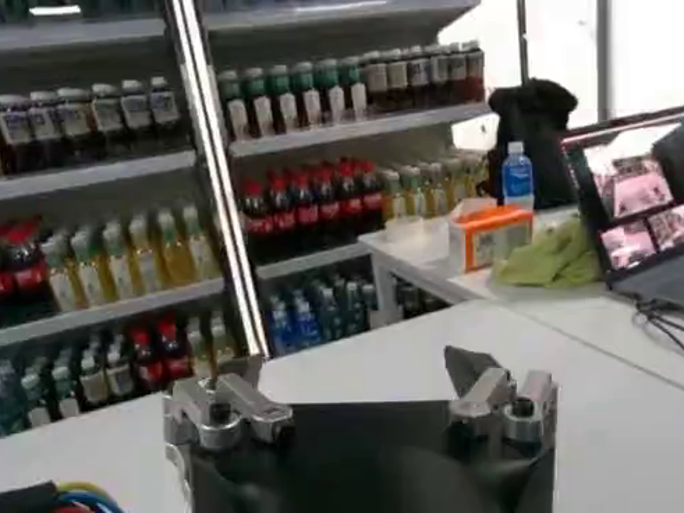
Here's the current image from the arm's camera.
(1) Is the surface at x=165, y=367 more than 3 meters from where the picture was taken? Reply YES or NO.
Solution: NO
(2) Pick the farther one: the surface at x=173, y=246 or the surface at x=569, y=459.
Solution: surface at x=173, y=246
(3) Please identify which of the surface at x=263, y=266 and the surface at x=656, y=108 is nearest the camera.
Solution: surface at x=263, y=266
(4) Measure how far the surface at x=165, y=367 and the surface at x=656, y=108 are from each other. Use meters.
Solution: 2.78
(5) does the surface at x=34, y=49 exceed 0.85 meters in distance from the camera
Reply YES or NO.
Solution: YES
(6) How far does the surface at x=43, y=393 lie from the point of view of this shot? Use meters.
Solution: 1.25
